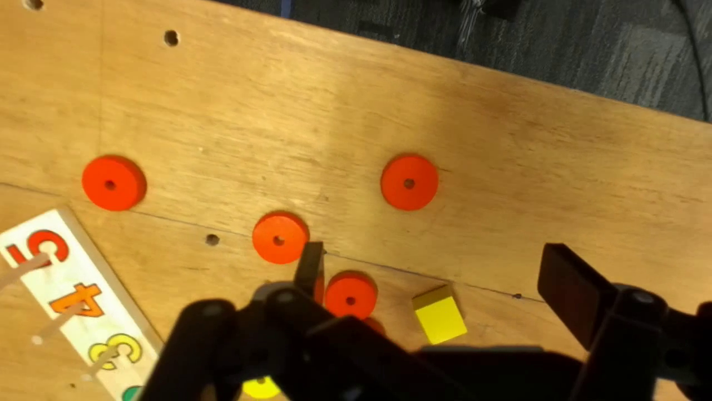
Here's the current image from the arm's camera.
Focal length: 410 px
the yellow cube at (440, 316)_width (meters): 0.03
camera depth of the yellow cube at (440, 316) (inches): 11
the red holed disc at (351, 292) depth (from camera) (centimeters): 28
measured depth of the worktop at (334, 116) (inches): 10
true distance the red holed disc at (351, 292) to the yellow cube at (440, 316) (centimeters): 6
